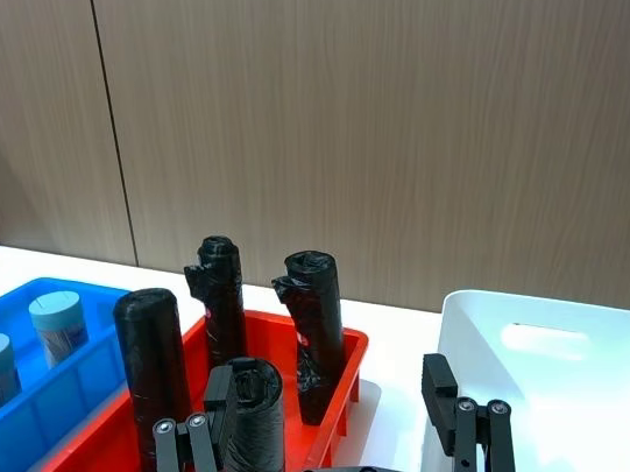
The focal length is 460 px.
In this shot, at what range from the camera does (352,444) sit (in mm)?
420

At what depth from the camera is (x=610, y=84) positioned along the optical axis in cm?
47.2

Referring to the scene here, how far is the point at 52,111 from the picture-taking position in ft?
2.28

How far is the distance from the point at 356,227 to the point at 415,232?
7.7 cm

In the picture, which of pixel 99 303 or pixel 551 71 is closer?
pixel 551 71

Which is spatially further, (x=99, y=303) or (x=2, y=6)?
(x=2, y=6)

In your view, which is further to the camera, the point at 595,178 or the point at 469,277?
the point at 469,277

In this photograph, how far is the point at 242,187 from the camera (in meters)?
0.65

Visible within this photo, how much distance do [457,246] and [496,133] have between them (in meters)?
0.15

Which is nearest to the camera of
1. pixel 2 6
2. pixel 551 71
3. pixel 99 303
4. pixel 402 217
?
pixel 551 71

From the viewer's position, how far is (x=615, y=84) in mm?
470

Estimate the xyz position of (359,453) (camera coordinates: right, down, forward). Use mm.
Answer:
(40, 195, 411)

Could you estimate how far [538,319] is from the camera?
42.8 cm

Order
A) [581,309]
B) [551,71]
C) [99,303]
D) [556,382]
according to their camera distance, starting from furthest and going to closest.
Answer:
[99,303] > [551,71] > [556,382] > [581,309]

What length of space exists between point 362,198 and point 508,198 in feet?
0.58

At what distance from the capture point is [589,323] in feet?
1.36

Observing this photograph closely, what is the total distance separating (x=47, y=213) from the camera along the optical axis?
77.8 centimetres

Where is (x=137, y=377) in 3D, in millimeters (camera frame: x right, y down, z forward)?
(-132, 105, 342)

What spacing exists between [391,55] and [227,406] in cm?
47.7

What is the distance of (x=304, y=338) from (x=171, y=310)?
5.01 inches

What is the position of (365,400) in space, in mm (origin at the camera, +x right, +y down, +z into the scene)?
(52, 169, 473)

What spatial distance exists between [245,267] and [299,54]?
31.7 centimetres

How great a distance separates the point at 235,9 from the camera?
22.05 inches
